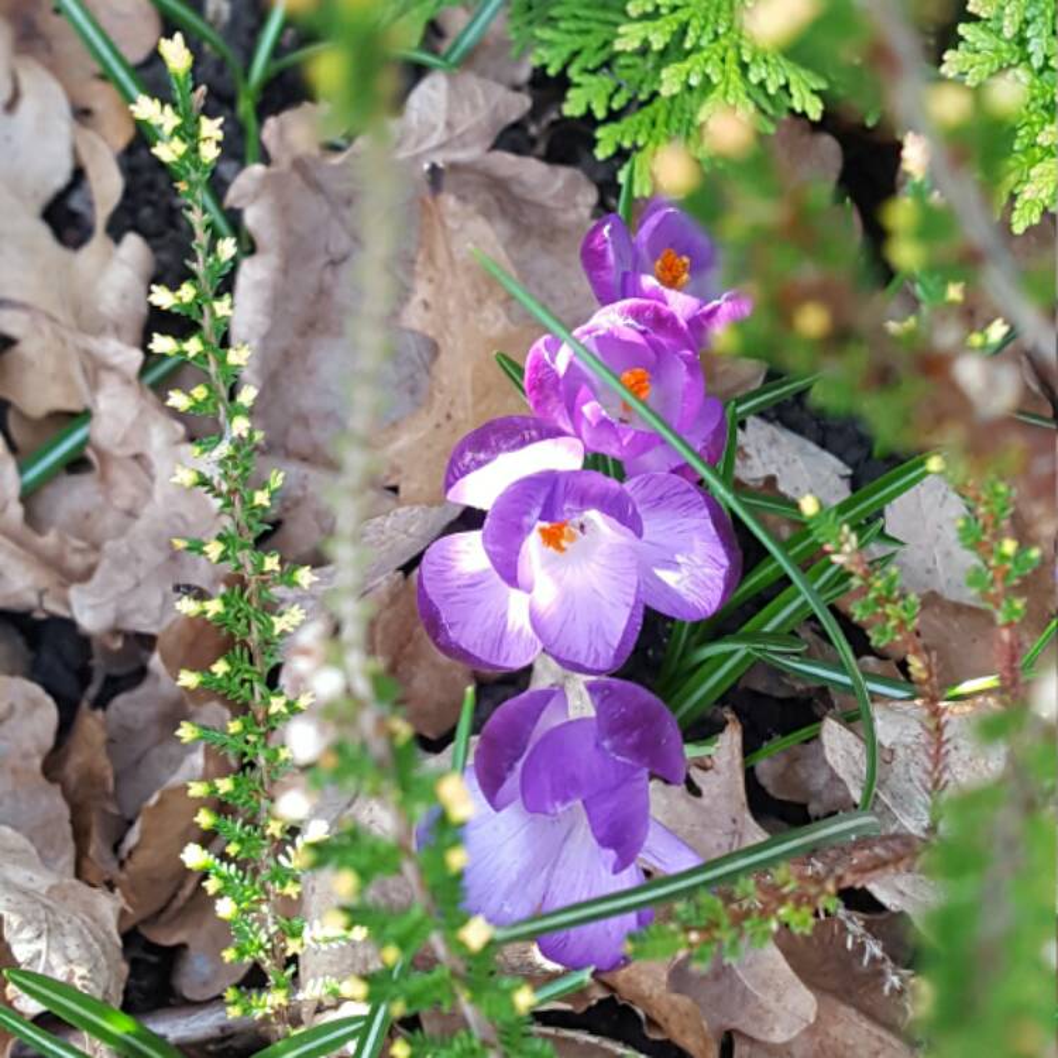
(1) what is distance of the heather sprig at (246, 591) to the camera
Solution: 412mm
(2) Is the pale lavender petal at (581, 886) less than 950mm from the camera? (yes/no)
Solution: yes
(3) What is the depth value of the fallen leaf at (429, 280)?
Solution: 507mm
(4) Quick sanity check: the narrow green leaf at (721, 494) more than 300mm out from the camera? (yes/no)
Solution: yes
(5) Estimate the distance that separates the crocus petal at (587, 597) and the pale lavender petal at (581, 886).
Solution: 56mm
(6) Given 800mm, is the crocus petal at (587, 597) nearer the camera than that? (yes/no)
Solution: yes
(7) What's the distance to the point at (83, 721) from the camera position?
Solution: 483mm
